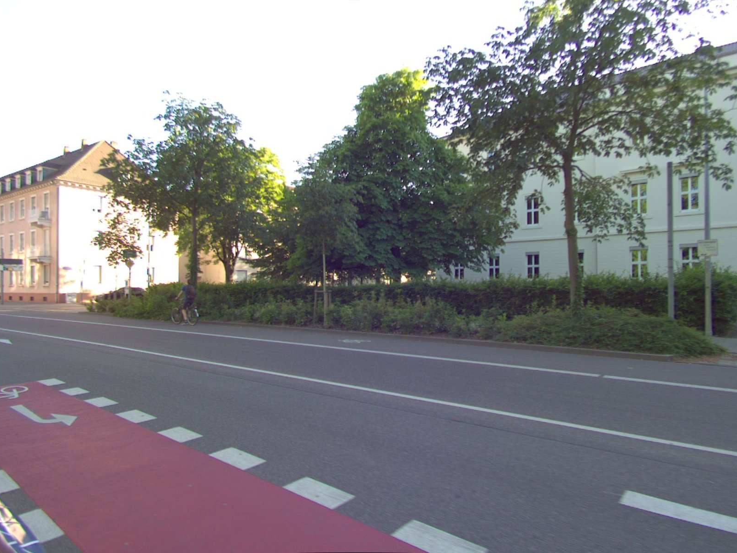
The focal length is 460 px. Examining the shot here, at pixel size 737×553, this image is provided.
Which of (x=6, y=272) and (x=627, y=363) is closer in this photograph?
(x=627, y=363)

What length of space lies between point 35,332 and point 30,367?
8.49 meters

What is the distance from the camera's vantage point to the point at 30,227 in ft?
142

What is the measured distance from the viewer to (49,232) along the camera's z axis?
43.3 m

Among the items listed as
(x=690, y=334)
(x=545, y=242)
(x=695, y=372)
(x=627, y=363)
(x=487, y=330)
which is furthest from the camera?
(x=545, y=242)

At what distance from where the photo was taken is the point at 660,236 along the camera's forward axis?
28422 mm

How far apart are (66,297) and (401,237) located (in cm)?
3464

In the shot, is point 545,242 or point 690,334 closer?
point 690,334

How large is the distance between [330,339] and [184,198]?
13.4 metres

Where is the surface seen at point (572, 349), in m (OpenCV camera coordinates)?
(4.78, 1.64, 10.87)

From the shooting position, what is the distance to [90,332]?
15.5 m

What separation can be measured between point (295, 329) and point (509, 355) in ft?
27.5

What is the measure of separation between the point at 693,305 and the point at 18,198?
58.2 m

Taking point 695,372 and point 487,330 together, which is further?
point 487,330

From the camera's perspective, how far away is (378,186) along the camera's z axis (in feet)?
82.0

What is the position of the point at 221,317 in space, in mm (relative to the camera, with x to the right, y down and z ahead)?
(-6704, 1825, 20830)

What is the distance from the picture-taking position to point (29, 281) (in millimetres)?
45512

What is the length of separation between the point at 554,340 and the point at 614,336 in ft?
4.32

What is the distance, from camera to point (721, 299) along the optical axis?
46.5 feet

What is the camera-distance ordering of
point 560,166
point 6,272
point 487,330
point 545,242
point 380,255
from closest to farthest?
point 560,166, point 487,330, point 380,255, point 545,242, point 6,272

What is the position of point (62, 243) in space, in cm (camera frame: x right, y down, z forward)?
(-2863, -298, 4223)

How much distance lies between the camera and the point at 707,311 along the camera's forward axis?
47.2ft

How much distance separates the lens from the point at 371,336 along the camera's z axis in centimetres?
1442
